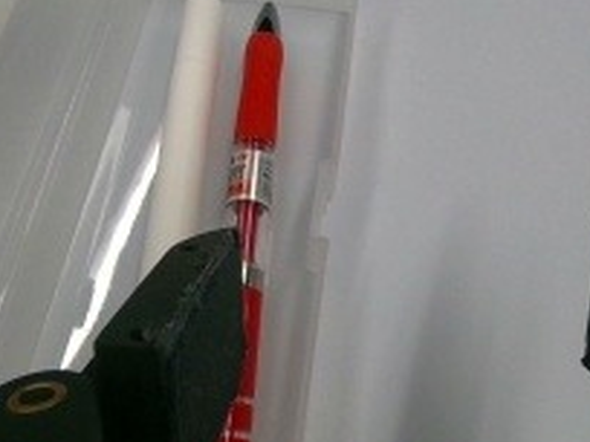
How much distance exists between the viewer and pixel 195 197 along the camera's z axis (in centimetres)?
17.2

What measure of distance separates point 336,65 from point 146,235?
0.268 feet

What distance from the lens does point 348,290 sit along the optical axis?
0.167 meters

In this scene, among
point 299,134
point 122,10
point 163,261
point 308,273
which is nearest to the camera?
point 163,261

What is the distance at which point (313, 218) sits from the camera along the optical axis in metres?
0.177

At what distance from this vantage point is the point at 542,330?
0.520ft

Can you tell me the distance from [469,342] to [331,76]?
0.094m

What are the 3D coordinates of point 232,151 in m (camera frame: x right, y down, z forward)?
(-0.017, -0.019, 0.178)

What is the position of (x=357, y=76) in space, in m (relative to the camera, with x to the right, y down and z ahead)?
(0.020, -0.046, 0.199)

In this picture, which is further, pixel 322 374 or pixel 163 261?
pixel 322 374

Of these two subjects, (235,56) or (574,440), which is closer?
(574,440)

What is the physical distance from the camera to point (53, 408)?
2.67 inches

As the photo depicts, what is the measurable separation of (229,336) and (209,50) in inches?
4.78

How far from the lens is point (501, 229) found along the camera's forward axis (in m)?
0.172

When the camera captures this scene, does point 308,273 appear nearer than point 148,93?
Yes

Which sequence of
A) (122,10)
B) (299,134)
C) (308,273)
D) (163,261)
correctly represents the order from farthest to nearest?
1. (122,10)
2. (299,134)
3. (308,273)
4. (163,261)

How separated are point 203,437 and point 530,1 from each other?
0.191 meters

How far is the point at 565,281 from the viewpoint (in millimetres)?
165

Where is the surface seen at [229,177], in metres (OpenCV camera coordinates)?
(-0.017, -0.012, 0.175)

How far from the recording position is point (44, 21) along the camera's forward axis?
0.180m

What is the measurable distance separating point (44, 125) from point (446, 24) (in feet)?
0.426

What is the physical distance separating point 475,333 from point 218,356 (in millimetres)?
93

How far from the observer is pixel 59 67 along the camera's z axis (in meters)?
0.192
